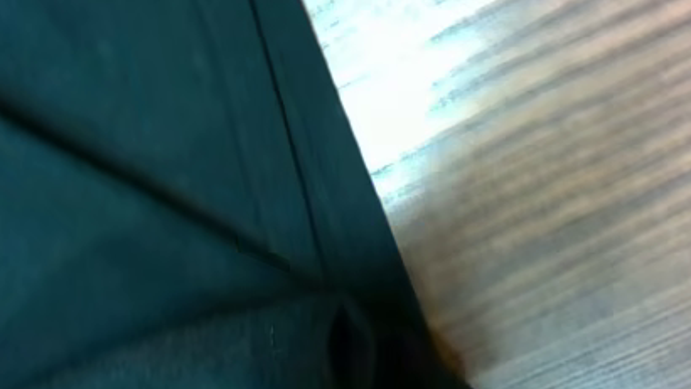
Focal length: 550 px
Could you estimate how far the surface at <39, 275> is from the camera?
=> 19 centimeters
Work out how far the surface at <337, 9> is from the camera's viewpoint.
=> 17 centimeters
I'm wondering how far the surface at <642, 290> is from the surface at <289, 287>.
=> 11 centimeters
